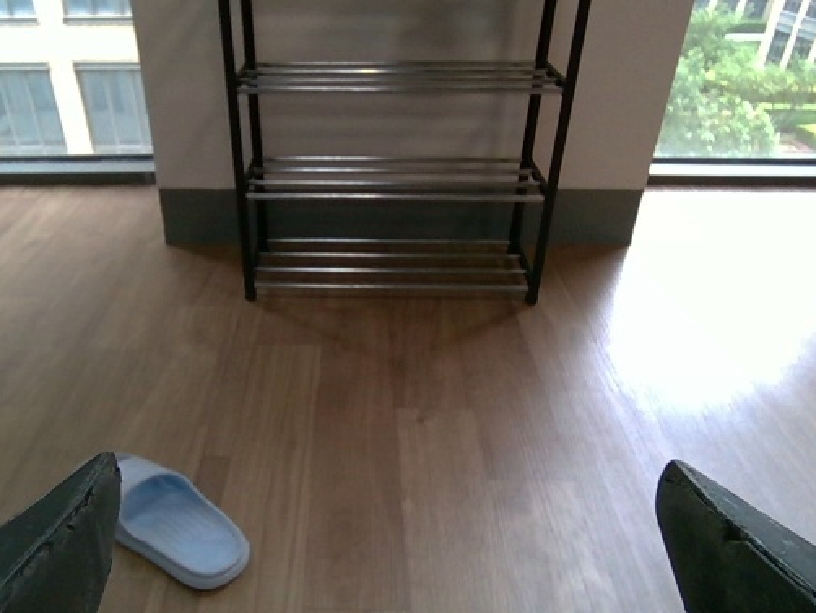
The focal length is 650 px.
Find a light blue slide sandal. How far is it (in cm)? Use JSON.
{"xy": [168, 522], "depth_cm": 69.5}
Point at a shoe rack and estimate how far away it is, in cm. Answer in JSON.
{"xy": [280, 262], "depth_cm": 126.0}
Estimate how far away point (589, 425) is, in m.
0.853
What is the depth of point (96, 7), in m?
1.494
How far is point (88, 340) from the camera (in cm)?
103.3
